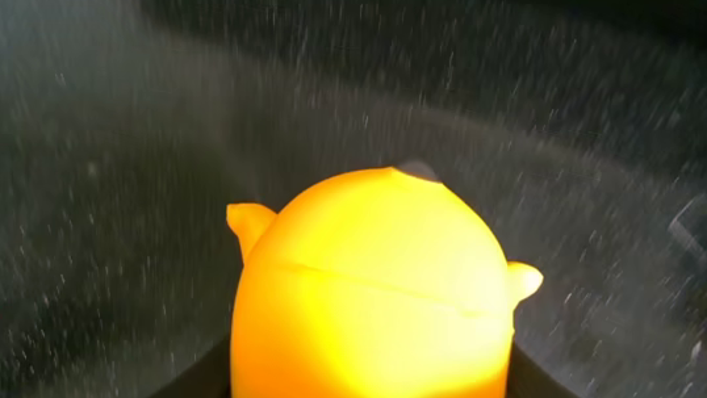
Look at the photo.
Where along the depth axis is the toy at (373,310), counting from the camera, in centimeters? Return JSON. Answer: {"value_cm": 6.7}
How far from the camera would you say pixel (184,394) is, in centimeters? Return JSON. Answer: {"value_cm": 6.6}
distance from the toy at (373,310) to pixel (494,385), in centimeters? Return JSON. Answer: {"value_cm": 2.3}
Camera-to-pixel (494,385) range, in centimeters? Return JSON. Answer: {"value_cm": 6.8}
What's the range from the camera to pixel (338,57), in centimeters? Return JSON. Answer: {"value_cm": 24.3}
Please report the distance between the lens and pixel (126,254). Use centimeters. Return JSON. Answer: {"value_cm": 20.5}
